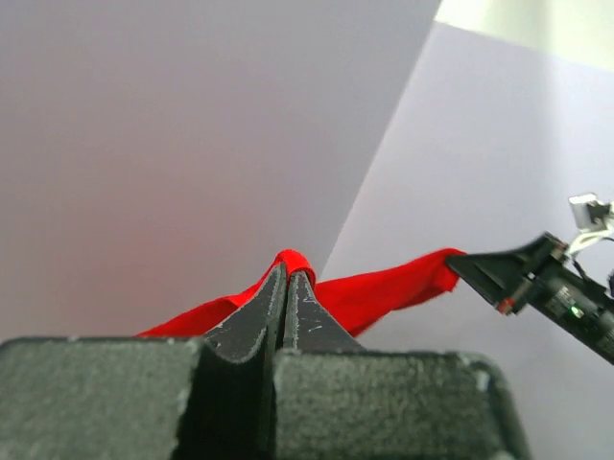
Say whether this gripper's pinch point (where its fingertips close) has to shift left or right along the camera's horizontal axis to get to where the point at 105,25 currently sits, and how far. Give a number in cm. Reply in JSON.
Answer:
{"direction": "left", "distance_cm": 22.5}

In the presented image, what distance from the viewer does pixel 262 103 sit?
639mm

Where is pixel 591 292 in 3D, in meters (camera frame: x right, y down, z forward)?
(0.298, 0.063, 0.387)

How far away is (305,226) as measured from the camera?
928 mm

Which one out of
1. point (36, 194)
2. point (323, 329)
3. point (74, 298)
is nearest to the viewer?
point (323, 329)

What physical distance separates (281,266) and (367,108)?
2.528 ft

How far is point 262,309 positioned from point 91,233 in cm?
55.6

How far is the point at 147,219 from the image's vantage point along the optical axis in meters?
0.614

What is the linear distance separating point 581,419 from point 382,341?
43.3 cm

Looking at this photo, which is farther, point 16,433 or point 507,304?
point 507,304

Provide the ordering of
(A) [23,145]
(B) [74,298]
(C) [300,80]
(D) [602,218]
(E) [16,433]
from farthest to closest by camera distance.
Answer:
(C) [300,80]
(B) [74,298]
(A) [23,145]
(D) [602,218]
(E) [16,433]

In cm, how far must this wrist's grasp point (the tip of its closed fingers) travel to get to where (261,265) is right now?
75.5

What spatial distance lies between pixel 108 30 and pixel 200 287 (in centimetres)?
50.5

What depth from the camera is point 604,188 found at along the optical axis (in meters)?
0.683

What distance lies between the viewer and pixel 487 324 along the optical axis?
0.805 m

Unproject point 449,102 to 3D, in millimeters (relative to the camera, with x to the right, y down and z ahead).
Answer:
(336, -305, 871)

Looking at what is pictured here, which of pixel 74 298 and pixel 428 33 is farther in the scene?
pixel 428 33

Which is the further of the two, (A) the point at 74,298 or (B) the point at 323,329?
(A) the point at 74,298

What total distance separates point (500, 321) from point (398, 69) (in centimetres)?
59.2

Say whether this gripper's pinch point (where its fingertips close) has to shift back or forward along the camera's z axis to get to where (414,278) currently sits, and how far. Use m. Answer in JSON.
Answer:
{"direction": "forward", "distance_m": 0.278}

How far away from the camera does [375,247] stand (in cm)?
98.7

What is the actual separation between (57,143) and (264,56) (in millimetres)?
321

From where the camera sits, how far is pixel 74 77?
17.14 inches

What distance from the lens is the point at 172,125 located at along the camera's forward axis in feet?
1.805

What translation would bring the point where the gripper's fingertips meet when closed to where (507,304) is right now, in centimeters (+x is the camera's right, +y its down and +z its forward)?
(23.0, 6.2, 26.3)

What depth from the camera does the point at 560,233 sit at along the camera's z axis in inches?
29.07

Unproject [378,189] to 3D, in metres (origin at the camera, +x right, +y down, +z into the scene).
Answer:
(0.189, -0.112, 0.974)
